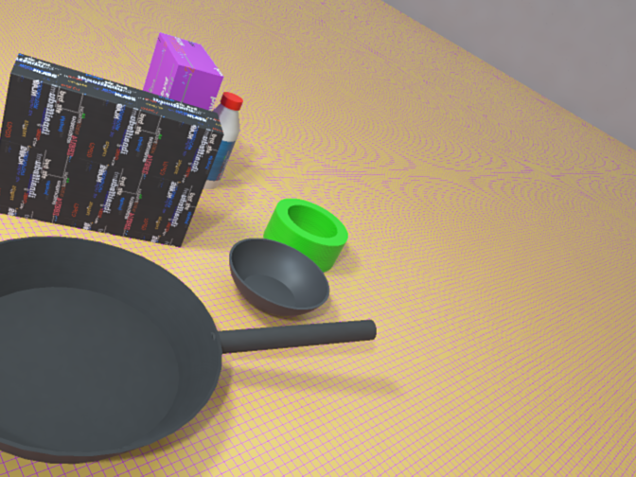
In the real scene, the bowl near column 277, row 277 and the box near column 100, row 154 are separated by 25.6 cm, point to point.
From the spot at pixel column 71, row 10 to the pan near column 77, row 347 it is 98.5 cm.
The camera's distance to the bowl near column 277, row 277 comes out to 70.5 cm.
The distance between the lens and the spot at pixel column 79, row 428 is 42.6 cm.
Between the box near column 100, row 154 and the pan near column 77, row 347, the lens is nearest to the pan.
